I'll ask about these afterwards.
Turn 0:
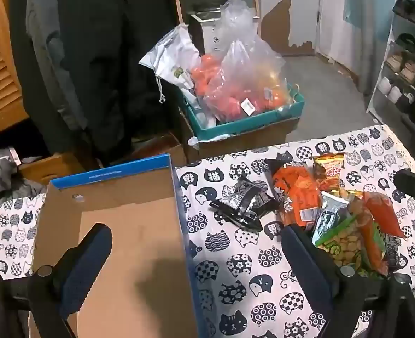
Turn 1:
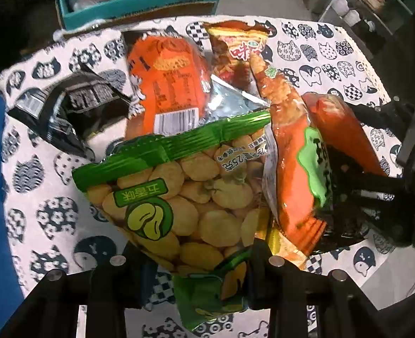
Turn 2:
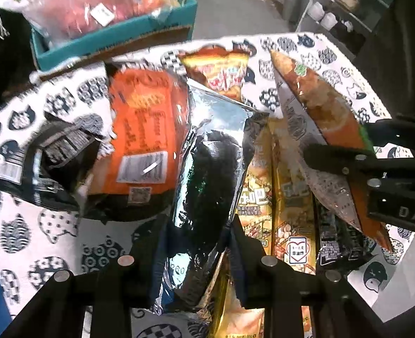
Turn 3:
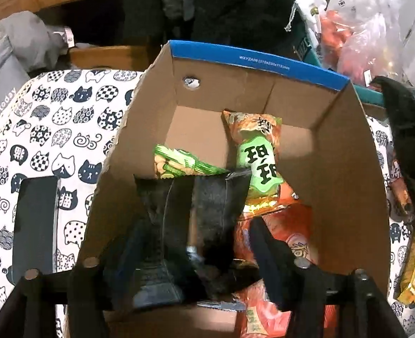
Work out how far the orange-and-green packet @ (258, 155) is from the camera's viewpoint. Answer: 0.210 metres
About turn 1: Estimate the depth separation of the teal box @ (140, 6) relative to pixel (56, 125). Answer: 0.173 metres
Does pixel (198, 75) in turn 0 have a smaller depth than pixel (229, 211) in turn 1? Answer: no
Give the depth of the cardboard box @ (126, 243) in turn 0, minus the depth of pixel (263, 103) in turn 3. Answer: 0.073 metres
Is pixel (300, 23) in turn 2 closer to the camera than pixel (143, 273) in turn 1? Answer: no
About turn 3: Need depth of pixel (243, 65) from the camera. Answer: 0.229 metres
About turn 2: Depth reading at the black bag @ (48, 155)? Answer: 0.135 metres
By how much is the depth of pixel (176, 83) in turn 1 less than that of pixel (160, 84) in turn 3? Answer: 0.062 metres
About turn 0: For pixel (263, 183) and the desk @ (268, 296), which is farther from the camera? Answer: pixel (263, 183)
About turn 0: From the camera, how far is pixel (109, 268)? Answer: 0.322 metres
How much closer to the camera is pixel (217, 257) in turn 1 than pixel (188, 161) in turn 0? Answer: 0.712 metres
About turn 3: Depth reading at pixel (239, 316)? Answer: 0.192 metres
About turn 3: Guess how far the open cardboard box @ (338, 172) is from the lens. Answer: 0.227 metres
